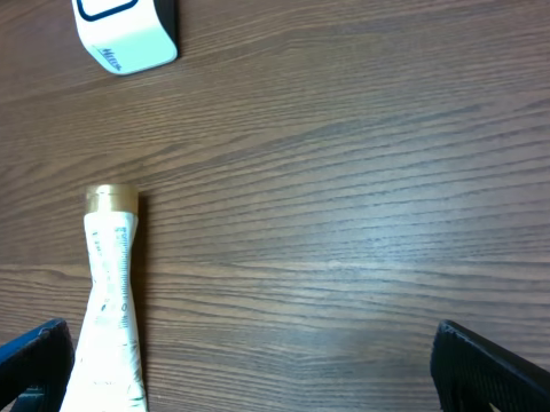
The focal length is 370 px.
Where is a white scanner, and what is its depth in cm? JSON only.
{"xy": [127, 32], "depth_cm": 35.5}
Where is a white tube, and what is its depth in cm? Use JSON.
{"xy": [107, 383], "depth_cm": 30.9}
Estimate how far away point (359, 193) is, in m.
0.305
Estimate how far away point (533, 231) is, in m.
0.260
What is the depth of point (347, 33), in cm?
33.8
